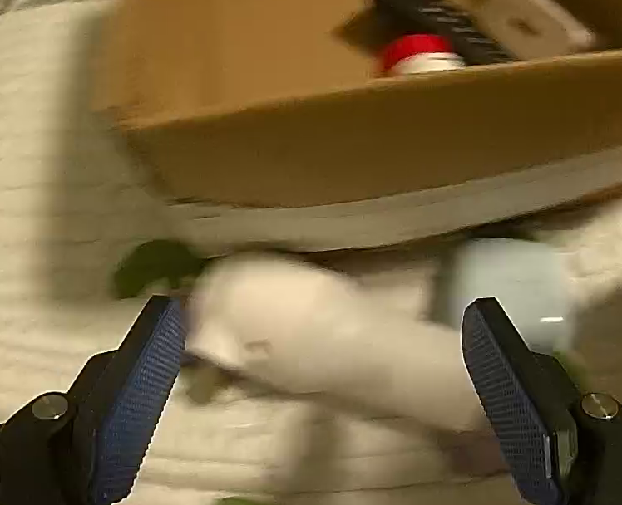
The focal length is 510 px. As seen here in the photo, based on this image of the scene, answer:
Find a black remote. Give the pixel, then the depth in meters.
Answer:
(441, 16), 0.219 meters

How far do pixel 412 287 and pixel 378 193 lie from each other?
0.219 feet

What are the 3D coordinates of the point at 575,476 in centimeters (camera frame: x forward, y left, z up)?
(6.9, -4.1, -3.7)

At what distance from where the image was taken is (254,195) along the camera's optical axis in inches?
5.43

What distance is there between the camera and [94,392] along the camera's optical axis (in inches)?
3.32

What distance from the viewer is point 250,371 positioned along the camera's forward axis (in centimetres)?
16.6

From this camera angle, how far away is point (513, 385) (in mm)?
87

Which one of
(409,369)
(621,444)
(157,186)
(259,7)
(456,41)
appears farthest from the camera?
(259,7)

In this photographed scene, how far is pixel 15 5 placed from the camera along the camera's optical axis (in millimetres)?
286

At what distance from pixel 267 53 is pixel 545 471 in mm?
230

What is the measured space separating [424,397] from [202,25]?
193 mm

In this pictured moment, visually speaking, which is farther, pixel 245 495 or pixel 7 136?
pixel 7 136

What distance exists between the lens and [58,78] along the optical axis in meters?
0.245

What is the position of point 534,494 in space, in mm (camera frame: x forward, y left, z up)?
(74, -37, -42)

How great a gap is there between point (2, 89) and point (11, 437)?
24.2 centimetres

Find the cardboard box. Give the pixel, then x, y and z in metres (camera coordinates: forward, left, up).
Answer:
(423, 121), at (0.117, -0.027, 0.031)

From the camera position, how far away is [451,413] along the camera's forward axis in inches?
6.25

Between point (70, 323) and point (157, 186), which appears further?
point (70, 323)

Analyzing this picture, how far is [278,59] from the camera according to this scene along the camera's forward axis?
0.800ft
